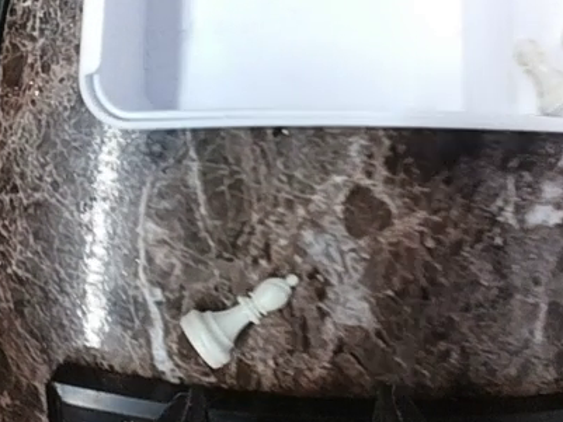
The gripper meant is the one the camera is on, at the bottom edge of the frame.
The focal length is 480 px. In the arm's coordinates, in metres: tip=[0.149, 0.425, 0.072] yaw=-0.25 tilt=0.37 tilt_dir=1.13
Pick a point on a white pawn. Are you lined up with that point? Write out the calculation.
White pawn: at (556, 87)
Where the gripper would land: (278, 317)
Gap right in the image ≈ 0.090 m
Gap up in the image ≈ 0.075 m
Image right, in the arm's axes = (cos(yaw), sin(yaw)) = (cos(-0.25), sin(-0.25)) = (0.969, -0.247)
Image up, in the arm's axes = (-sin(yaw), cos(yaw)) = (0.247, 0.969)
Move = gap right × image right + gap up × image up = 0.090 × (0.969, -0.247) + 0.075 × (0.247, 0.969) = (0.106, 0.050) m
New position = tip + move = (0.149, 0.425) + (0.106, 0.050) = (0.255, 0.475) m
Length of the move = √(0.106² + 0.050²) = 0.117 m
Lined up (within 0.02 m)? 0.117 ≥ 0.02, so no
